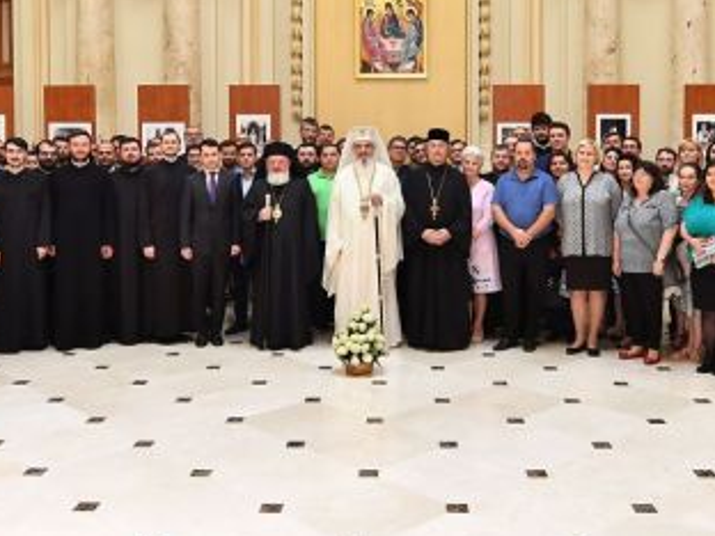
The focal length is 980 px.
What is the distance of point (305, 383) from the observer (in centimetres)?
732

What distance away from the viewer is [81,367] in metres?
7.93

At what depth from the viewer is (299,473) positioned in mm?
5425

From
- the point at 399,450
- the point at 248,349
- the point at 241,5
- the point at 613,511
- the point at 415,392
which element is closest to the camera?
the point at 613,511

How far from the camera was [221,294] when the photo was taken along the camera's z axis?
346 inches

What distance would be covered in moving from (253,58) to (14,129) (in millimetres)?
3317

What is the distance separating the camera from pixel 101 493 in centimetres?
519

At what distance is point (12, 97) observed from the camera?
12916mm

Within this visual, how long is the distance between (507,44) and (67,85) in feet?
18.9

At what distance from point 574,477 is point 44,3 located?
1057 centimetres

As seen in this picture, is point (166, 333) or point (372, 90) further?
point (372, 90)

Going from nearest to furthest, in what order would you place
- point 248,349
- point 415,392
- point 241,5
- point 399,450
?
point 399,450 < point 415,392 < point 248,349 < point 241,5

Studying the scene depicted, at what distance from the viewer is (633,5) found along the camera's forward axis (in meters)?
12.4

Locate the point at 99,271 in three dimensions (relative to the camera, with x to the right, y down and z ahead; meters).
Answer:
(-2.22, 0.00, 8.68)

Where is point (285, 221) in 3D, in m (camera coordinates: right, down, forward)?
(-0.61, -0.42, 8.43)

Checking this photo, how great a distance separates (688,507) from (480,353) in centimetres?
351

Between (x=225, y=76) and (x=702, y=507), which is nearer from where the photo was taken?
(x=702, y=507)

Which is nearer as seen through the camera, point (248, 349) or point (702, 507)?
point (702, 507)

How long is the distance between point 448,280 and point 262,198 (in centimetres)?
175

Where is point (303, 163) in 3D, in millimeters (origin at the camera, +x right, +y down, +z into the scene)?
(-481, -962, 8855)

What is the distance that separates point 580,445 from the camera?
5.81 m

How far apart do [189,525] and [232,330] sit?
15.2ft

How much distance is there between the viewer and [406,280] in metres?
8.68
